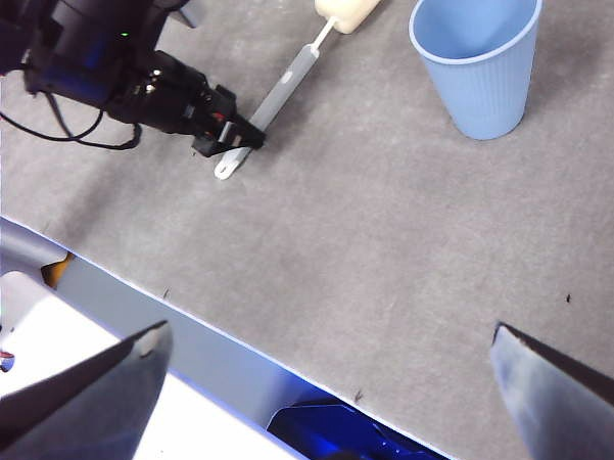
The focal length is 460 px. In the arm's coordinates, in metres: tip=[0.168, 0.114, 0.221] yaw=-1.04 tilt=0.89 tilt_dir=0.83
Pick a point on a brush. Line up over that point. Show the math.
Brush: at (291, 77)
Where the gripper would land: (439, 418)
Error right in the picture ≈ -0.117 m
Error up in the picture ≈ 0.333 m
Picture right, in the arm's axes = (cos(yaw), sin(yaw)) = (cos(-1.04), sin(-1.04)) = (0.506, -0.862)
Picture up, in the arm's axes = (-sin(yaw), cos(yaw)) = (0.862, 0.506)
Move = error right × picture right + error up × picture up = -0.117 × (0.506, -0.862) + 0.333 × (0.862, 0.506) = (0.228, 0.269) m
Target = tip + move = (0.168, 0.114) + (0.228, 0.269) = (0.396, 0.383) m
Length of the move = √(0.228² + 0.269²) = 0.353 m
Lined up to begin with (within 0.02 m)? 0.353 ≥ 0.02, so no
